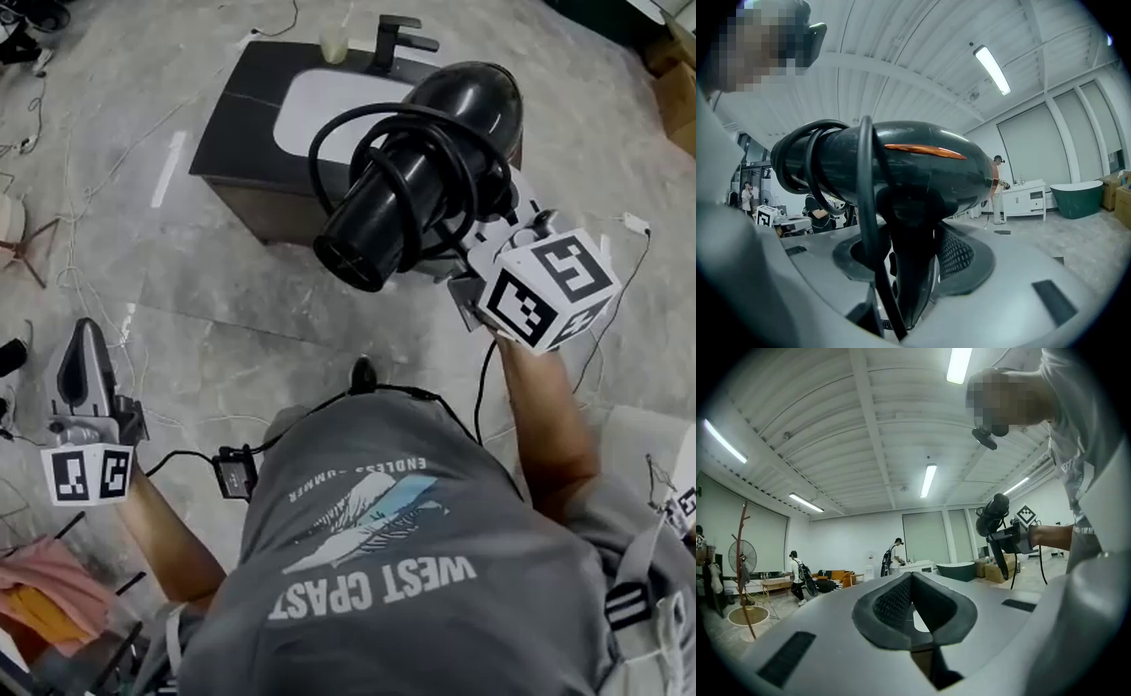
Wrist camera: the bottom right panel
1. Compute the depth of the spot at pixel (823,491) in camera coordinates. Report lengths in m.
Seen from the camera, the spot at pixel (823,491) lies at a depth of 2.171 m.
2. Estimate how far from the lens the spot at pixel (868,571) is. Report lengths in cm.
The spot at pixel (868,571) appears at a camera distance of 283.9 cm.
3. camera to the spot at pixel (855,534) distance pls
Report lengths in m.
The camera sees the spot at pixel (855,534) at a depth of 3.404 m.
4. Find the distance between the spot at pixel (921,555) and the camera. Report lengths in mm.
From the lens, the spot at pixel (921,555) is about 3441 mm away.
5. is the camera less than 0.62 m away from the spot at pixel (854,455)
No
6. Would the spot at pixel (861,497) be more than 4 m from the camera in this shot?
No
